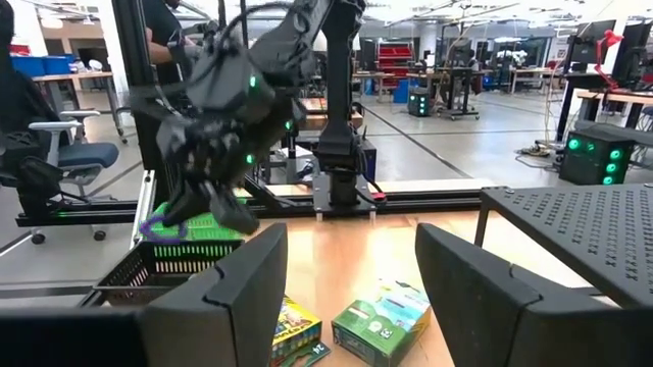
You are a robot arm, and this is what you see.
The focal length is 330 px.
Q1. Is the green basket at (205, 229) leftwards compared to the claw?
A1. Yes.

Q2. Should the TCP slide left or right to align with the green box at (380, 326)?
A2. Right.

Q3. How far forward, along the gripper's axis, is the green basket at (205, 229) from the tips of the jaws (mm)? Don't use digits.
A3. Three hundred fifty-three millimetres.

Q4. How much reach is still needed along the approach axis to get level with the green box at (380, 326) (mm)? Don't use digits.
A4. One hundred eighty millimetres.

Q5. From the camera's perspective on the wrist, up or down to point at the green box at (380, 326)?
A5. Down.

